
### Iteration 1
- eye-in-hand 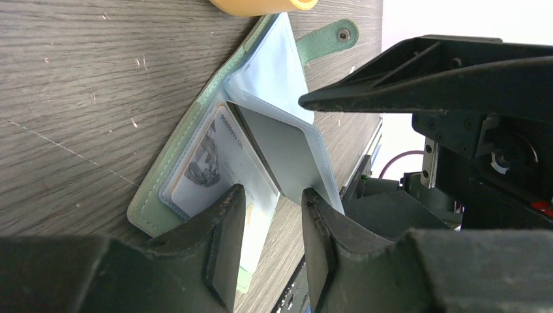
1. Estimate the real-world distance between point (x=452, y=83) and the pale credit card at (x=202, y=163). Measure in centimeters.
11.2 centimetres.

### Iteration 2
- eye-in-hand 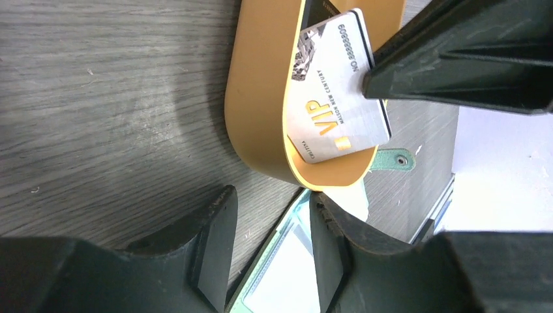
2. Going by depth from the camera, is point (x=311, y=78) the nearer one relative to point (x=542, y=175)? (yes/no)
Yes.
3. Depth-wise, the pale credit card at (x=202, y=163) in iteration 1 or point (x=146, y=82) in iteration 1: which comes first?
Point (x=146, y=82) in iteration 1.
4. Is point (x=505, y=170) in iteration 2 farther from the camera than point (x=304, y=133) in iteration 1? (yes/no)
Yes.

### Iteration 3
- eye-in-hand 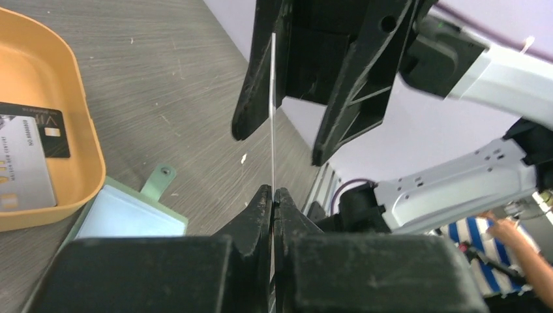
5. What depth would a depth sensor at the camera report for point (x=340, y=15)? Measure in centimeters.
17.1 centimetres.
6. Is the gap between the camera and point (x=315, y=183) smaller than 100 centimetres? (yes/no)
Yes.
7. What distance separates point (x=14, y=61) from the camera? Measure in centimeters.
26.4 centimetres.

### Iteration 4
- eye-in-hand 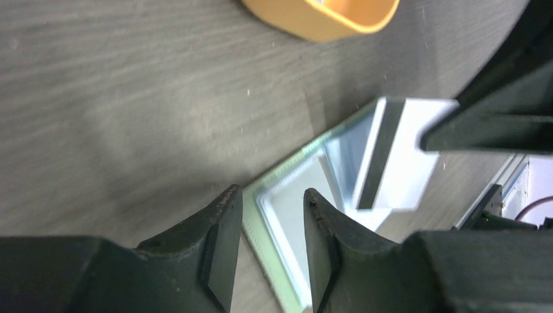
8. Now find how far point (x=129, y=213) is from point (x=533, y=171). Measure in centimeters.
78.1 centimetres.
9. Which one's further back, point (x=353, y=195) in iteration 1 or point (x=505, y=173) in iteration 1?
Point (x=353, y=195) in iteration 1.

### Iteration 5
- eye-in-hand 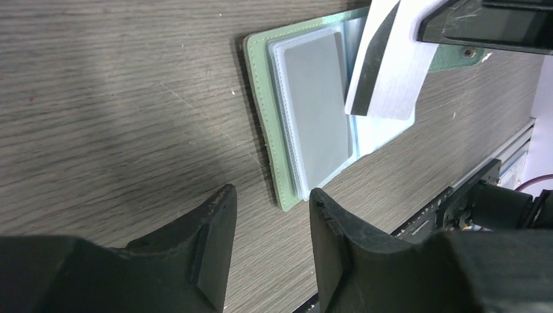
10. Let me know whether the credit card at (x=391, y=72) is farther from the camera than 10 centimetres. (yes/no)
Yes.

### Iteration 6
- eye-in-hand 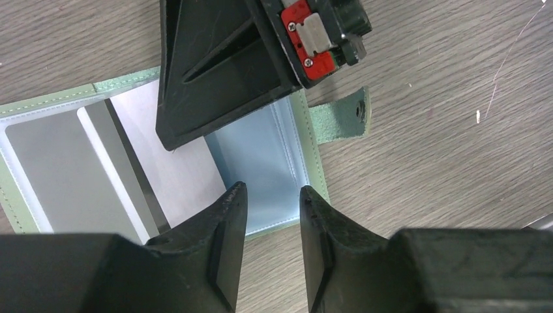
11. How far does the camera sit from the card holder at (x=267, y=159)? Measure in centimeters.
15.5 centimetres.
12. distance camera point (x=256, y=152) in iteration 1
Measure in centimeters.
16.0 centimetres.
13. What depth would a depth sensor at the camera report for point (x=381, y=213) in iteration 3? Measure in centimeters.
41.9 centimetres.
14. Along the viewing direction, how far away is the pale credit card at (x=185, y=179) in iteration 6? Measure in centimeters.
14.4 centimetres.
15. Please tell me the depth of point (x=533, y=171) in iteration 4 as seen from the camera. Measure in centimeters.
60.1 centimetres.
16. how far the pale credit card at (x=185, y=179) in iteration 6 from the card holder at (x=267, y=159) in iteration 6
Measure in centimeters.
4.4 centimetres.
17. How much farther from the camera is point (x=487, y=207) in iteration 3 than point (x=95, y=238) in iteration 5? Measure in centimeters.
26.2 centimetres.
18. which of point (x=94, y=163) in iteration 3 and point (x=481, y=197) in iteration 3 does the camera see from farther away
Point (x=481, y=197) in iteration 3.
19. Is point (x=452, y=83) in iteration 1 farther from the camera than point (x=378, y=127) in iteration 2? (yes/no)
No.
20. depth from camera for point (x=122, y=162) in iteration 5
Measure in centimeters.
11.8 centimetres.
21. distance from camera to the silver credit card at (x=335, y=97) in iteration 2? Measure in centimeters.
14.5 centimetres.
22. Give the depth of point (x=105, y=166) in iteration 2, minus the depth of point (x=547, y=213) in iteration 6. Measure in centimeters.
-10.4 centimetres.
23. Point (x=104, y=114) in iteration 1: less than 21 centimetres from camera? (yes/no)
Yes.
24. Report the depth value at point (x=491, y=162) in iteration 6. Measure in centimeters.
18.9 centimetres.
